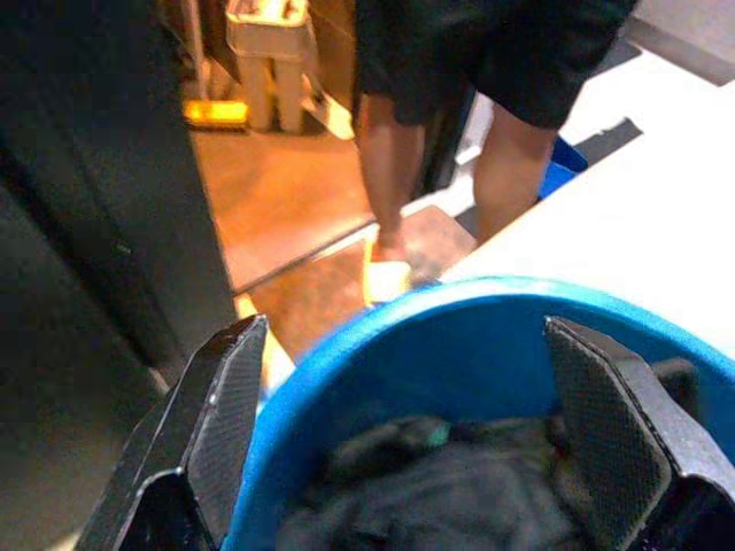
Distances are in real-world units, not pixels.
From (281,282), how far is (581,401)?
3.729ft

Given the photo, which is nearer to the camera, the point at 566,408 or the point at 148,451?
the point at 148,451

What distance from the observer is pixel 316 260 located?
4.122 feet

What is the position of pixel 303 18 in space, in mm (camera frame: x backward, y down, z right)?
(-1180, -639, -158)

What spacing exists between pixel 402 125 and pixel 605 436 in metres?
0.768

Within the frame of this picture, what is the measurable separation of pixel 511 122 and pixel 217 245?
0.521 meters

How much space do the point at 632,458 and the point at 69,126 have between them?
38.2 cm

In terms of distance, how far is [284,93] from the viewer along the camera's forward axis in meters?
1.377

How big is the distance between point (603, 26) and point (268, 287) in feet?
2.916

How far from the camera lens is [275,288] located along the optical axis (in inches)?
46.65

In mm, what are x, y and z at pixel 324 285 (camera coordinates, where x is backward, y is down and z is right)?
(-1210, 43, -108)

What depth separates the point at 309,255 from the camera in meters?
1.262

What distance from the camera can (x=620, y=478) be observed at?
0.257ft

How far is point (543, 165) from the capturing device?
822 millimetres

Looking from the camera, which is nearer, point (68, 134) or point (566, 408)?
point (566, 408)

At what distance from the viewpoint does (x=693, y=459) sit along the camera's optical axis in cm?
6.7

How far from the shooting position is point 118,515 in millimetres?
61

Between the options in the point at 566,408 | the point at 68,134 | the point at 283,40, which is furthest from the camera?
the point at 283,40

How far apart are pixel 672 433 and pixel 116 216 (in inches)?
17.15

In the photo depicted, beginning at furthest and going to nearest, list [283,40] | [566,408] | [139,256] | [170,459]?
[283,40]
[139,256]
[566,408]
[170,459]

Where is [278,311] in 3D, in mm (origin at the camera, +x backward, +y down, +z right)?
(-1146, 107, -216)

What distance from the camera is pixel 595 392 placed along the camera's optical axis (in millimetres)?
88

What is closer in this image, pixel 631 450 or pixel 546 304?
pixel 631 450
